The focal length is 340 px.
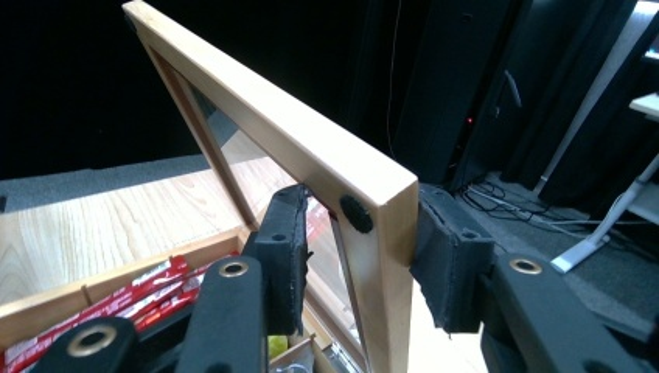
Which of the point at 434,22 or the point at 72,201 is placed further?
the point at 434,22

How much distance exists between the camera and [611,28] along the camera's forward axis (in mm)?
1532

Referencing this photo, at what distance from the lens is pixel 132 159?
4.572 ft

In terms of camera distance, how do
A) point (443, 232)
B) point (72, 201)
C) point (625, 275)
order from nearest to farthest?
1. point (443, 232)
2. point (72, 201)
3. point (625, 275)

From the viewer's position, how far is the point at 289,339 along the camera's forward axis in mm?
301

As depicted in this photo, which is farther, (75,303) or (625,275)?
(625,275)

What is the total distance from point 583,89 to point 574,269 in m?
0.905

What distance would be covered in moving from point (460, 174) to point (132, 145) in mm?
1511

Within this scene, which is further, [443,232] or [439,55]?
[439,55]

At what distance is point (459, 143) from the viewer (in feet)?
5.310

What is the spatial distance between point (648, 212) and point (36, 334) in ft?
6.691

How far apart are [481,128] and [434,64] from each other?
1.208 ft

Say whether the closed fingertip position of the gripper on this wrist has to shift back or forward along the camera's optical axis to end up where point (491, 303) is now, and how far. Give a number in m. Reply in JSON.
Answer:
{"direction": "back", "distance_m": 0.044}

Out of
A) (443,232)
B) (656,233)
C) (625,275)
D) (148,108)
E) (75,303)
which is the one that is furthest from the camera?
(656,233)

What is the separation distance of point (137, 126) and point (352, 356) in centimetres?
137.4

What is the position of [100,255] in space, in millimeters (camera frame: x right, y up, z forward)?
(-271, -82, 398)

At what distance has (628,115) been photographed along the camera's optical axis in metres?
1.586

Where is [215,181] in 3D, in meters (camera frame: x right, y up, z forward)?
(-0.186, 0.009, 0.555)

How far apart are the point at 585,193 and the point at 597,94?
0.528 metres

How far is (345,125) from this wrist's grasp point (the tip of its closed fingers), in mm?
1548

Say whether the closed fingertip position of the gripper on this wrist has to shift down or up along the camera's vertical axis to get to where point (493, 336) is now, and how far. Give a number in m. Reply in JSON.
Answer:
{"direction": "down", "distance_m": 0.024}

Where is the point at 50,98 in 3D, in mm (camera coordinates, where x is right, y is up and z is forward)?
(-940, 296, 1133)

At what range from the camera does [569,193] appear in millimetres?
1855

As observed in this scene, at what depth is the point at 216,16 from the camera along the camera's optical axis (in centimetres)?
119.7

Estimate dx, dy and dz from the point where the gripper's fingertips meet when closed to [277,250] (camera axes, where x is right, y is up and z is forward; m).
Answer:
(-0.020, -0.007, -0.040)

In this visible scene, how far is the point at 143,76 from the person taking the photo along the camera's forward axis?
1250mm

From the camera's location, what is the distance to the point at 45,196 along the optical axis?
125.0cm
